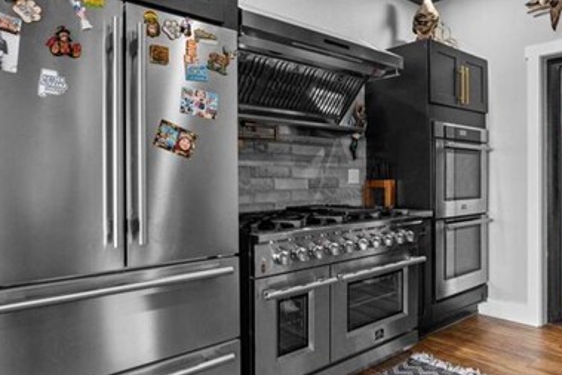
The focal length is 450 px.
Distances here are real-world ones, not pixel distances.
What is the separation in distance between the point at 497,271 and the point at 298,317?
218cm

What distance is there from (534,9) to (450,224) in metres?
1.86

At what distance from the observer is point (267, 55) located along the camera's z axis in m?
2.68

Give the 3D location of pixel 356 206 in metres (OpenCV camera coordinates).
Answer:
(0.61, 0.15, 3.51)

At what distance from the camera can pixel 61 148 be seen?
1.61 meters

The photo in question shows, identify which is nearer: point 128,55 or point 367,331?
point 128,55

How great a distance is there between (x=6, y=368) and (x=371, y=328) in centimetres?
181

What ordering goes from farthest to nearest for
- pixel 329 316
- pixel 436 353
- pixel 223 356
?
pixel 436 353 > pixel 329 316 > pixel 223 356

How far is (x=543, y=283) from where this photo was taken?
11.0 ft

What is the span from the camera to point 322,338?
94.7 inches

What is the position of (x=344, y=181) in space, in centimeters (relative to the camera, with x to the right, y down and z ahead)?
(52, -5, 354)

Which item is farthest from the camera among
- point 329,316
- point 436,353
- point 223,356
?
point 436,353

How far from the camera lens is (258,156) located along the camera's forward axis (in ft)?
10.00

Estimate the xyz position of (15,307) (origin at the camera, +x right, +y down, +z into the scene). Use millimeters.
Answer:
(-816, 372, 1522)

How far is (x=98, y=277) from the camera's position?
168cm

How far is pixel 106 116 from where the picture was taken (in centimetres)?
168

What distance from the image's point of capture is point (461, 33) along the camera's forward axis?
12.7 ft

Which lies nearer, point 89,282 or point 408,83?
point 89,282

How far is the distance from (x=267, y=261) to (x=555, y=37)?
2865 millimetres

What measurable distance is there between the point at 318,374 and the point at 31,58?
1927mm

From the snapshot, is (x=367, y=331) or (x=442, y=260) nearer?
(x=367, y=331)

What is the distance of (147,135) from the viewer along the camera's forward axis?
1.76 metres

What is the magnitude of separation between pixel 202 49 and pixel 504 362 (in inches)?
102
